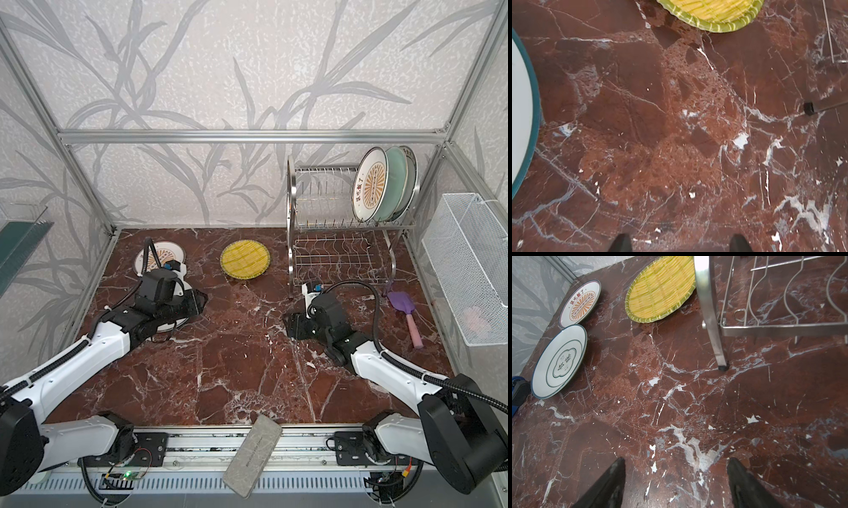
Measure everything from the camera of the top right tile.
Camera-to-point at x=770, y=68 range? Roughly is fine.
333 millimetres
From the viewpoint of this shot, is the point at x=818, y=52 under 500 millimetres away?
Yep
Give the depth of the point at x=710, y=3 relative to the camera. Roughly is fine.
291 millimetres
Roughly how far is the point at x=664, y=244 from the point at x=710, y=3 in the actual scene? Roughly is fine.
229 millimetres
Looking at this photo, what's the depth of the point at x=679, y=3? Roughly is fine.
268 millimetres
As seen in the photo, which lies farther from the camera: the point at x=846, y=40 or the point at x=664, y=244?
The point at x=846, y=40
